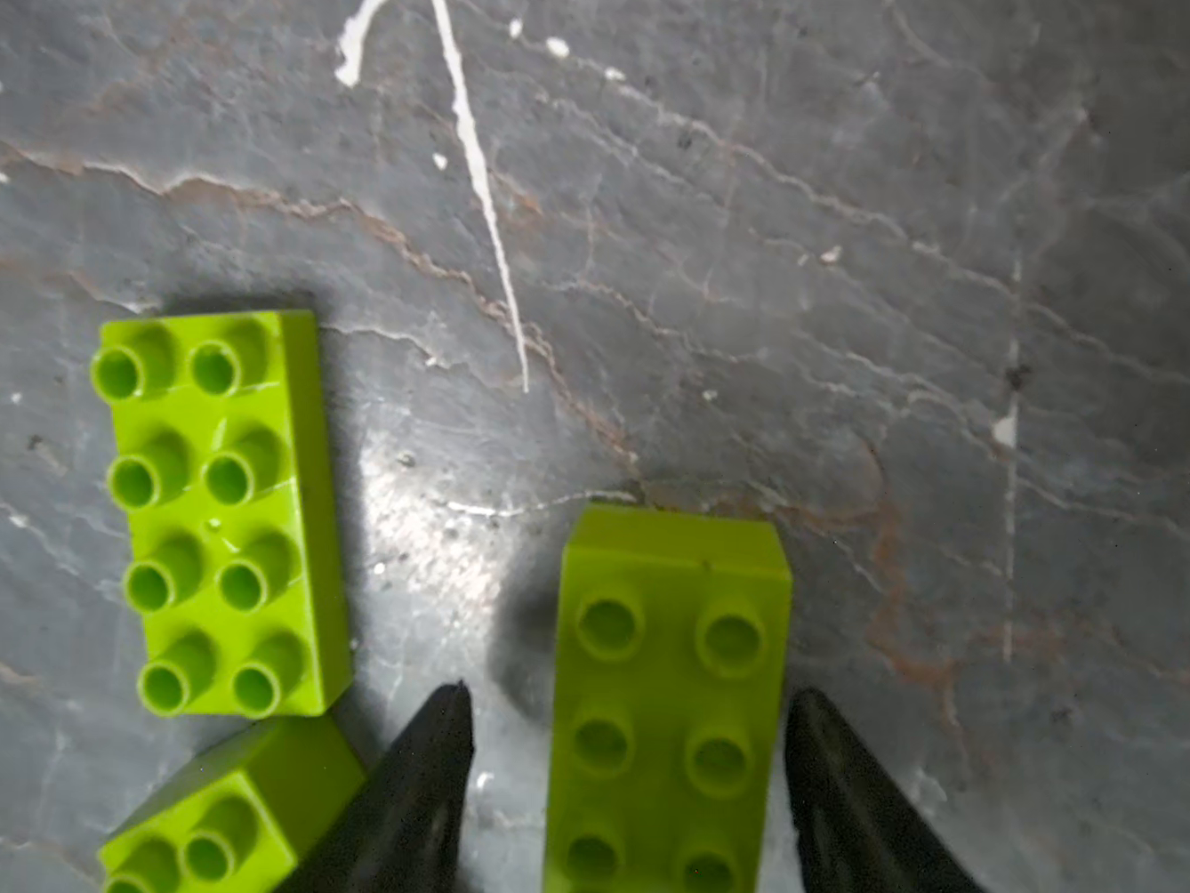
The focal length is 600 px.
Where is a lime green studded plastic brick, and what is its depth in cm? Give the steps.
Pixel: (677, 586)
Opposite edges: (554, 704), (776, 721)
Apparent size = √((776 - 554)² + (721 - 704)²) = 223 px
True size ≈ 3.0 cm
Depth = focal length · true size / apparent size = 600 · 3.0 / 223 = 8.1 cm
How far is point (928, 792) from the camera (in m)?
0.10
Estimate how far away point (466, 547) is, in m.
0.10
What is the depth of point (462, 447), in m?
0.10
